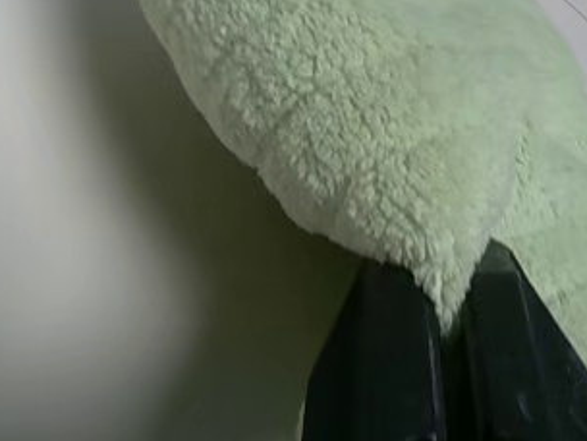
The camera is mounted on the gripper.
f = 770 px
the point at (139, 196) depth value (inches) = 6.6
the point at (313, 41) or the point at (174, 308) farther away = point at (174, 308)
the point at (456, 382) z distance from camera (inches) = 3.6
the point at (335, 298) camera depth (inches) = 7.6
